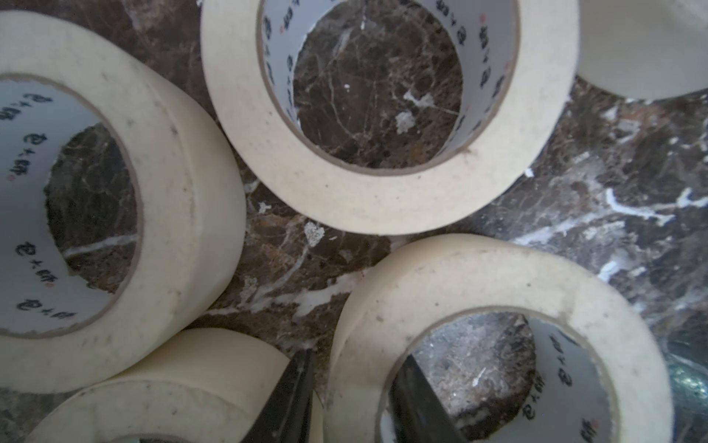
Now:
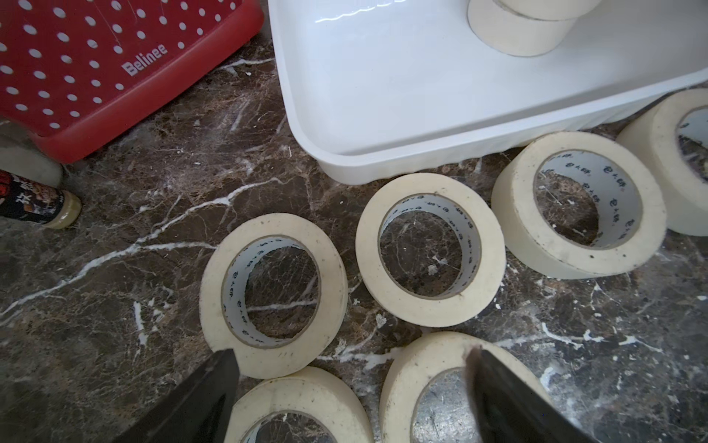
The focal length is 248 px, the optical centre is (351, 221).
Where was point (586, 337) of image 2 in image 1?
[682, 201]
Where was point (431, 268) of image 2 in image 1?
[403, 119]
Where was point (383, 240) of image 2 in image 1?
[300, 74]
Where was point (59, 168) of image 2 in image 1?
out of view
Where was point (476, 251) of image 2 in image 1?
[503, 43]
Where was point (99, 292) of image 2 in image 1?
out of view
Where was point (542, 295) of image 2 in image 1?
[612, 139]
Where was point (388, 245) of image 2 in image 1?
[313, 84]
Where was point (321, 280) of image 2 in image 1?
[137, 173]
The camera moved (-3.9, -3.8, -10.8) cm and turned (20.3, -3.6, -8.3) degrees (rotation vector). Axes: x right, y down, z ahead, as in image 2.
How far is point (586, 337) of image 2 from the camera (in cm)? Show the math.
Same point in image 1: (682, 201)
Lens distortion: small
Without the rotation = (682, 201) rotated by (-20.3, 3.6, 8.3) degrees = (751, 352)
Shift in x = 751 - 586 = 165 px
Pixels from centre = 751 - 351 = 400 px
Depth = (focal length * move right - pixels from centre * move ahead) / shift = (248 * (-3.9) - 400 * (-10.8)) / 165 = (-967.2 - (-4320)) / 165 = 3352.8 / 165 = 20.3 cm
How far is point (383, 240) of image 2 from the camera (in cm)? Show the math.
Same point in image 1: (300, 74)
Lens distortion: small, but non-square pixels can throw off triangulation
Estimated depth: about 23.5 cm
